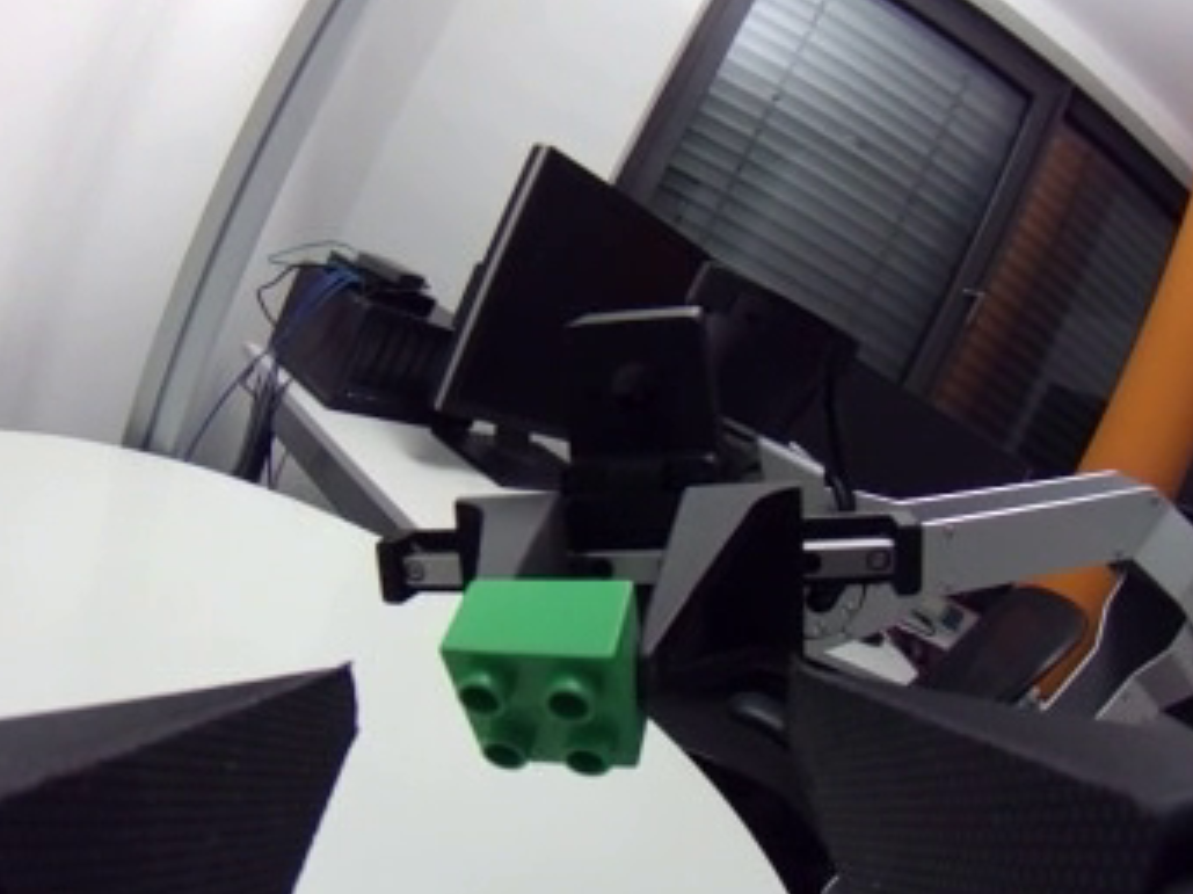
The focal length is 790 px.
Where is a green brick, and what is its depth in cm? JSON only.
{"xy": [540, 676], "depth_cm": 13.0}
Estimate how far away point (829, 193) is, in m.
2.570
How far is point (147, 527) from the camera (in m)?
0.685
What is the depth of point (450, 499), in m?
1.160
